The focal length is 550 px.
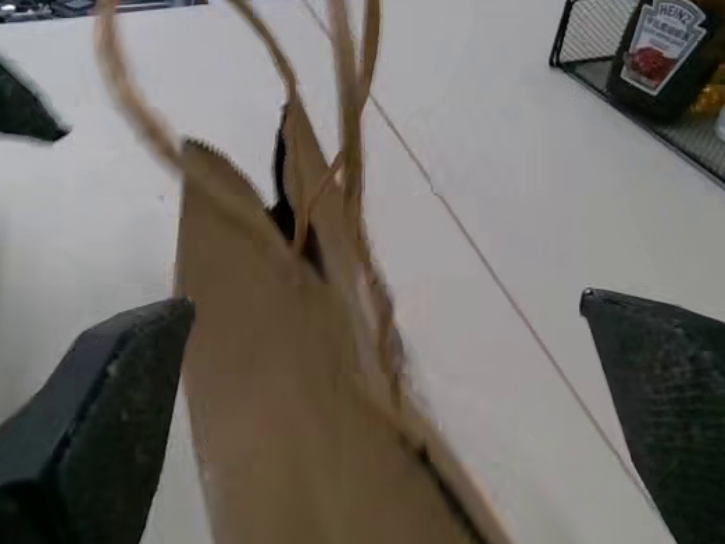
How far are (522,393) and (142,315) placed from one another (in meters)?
0.231

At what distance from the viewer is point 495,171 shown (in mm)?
413

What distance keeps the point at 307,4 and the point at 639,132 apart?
394 millimetres

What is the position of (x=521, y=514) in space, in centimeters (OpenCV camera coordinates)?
(6.7, 10.2, 23.4)

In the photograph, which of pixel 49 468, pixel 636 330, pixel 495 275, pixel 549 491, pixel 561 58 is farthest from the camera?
pixel 561 58

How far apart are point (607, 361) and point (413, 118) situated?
39.1 cm

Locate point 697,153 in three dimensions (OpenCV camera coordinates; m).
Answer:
(0.262, -0.093, 0.437)

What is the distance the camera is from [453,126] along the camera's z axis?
1.490ft

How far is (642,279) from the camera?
33.9 cm

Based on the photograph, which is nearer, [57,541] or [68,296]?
[57,541]

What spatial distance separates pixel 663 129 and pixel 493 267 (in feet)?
0.765

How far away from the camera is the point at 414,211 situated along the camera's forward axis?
1.232ft

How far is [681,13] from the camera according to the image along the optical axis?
1.355ft

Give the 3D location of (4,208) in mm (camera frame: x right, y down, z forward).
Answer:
(-247, -44, 362)

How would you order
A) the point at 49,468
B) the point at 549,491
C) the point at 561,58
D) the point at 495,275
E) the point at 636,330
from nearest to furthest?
1. the point at 49,468
2. the point at 636,330
3. the point at 549,491
4. the point at 495,275
5. the point at 561,58

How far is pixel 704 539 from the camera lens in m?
0.072

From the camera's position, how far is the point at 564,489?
24.4 centimetres

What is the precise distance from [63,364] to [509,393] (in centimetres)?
24.1

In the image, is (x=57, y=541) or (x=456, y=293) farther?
(x=456, y=293)

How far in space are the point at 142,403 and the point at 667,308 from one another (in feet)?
0.263

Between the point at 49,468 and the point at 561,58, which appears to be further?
the point at 561,58

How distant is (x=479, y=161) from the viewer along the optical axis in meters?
0.421

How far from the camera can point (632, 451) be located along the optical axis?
8.8 cm
